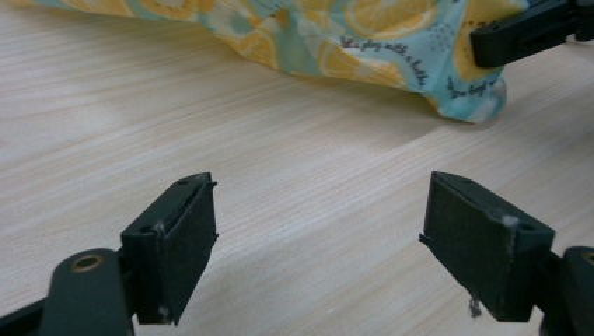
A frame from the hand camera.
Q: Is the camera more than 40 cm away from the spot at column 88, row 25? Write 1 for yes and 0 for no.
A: 0
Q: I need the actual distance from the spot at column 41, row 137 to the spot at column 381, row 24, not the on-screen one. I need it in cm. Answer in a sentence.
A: Taking depth into account, the spot at column 41, row 137 and the spot at column 381, row 24 are 18.6 cm apart.
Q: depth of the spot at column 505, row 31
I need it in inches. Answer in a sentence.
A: The spot at column 505, row 31 has a depth from the camera of 6.7 in.
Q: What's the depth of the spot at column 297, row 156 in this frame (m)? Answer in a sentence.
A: The spot at column 297, row 156 sits 0.162 m from the camera.
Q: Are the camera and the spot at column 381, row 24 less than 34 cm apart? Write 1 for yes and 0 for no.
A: 1
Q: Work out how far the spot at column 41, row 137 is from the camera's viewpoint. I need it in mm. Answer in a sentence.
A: The spot at column 41, row 137 is at a depth of 146 mm.
